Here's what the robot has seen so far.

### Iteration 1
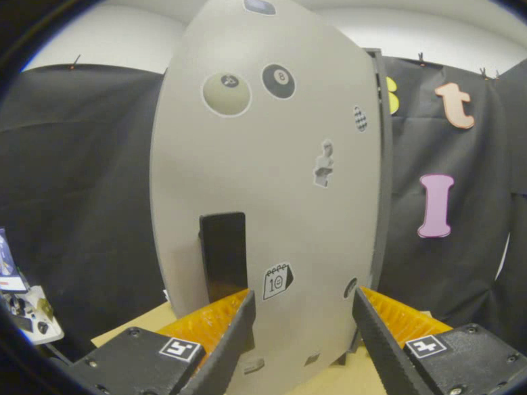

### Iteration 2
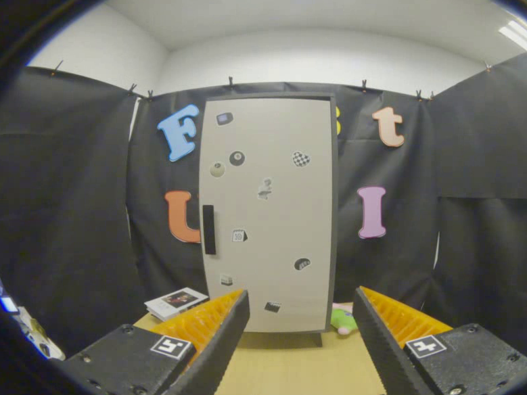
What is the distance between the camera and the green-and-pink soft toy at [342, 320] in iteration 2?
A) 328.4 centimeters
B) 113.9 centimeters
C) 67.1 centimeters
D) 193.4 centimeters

C

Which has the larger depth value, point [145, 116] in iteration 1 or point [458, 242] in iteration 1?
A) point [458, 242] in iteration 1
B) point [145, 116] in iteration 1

B

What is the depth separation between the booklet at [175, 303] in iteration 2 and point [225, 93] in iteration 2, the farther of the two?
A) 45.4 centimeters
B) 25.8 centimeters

A

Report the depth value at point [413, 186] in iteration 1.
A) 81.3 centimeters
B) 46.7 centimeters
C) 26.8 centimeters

A

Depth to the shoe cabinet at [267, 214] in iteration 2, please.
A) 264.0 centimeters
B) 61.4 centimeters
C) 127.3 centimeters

B

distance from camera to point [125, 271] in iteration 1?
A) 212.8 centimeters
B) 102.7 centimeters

B

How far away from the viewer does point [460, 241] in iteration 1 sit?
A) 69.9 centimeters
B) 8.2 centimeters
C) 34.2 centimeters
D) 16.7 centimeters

A

